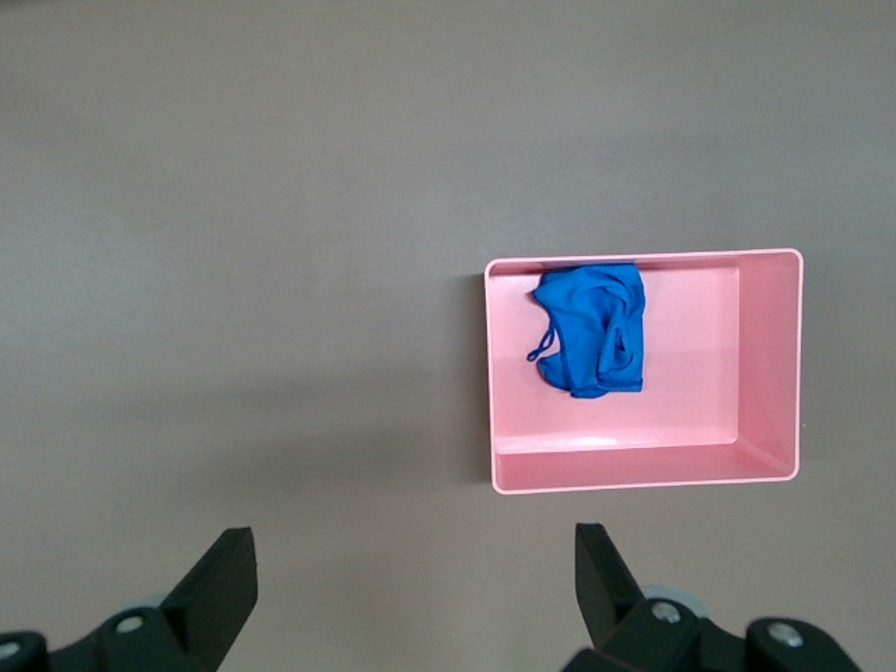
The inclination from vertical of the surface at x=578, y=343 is 74°.
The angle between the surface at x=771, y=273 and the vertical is 6°.
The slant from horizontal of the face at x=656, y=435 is 1°.
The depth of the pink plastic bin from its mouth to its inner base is 89 millimeters.
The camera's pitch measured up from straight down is 6°.
